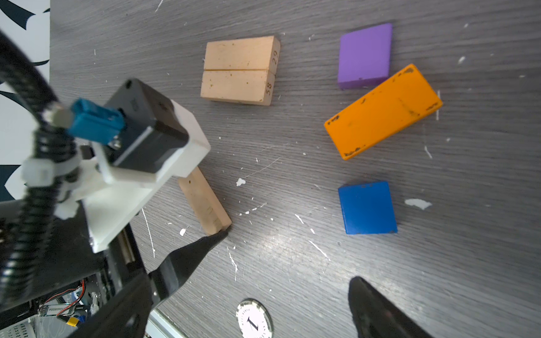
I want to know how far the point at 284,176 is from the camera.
18.2cm
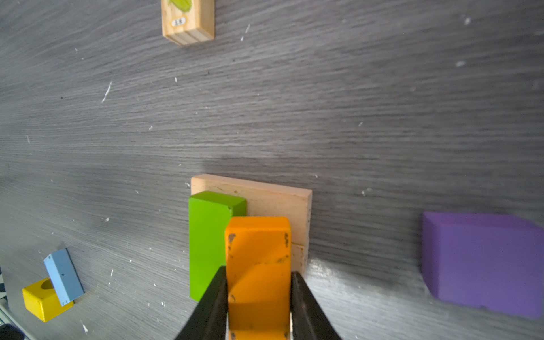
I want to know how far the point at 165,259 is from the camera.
16.7cm
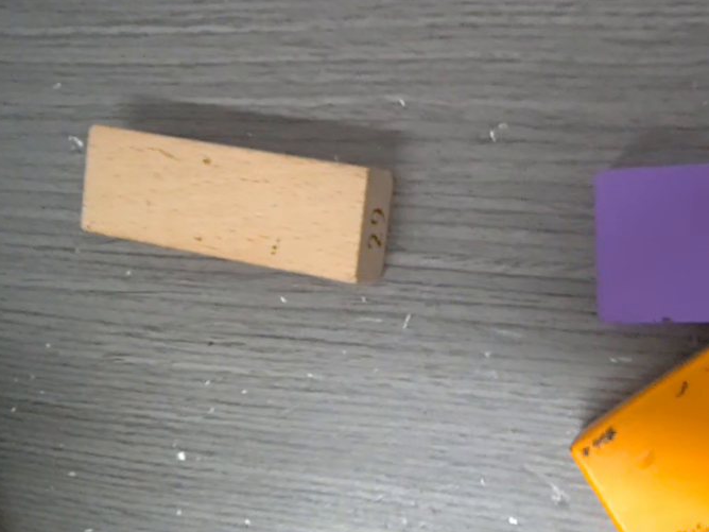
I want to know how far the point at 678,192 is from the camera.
13.2cm
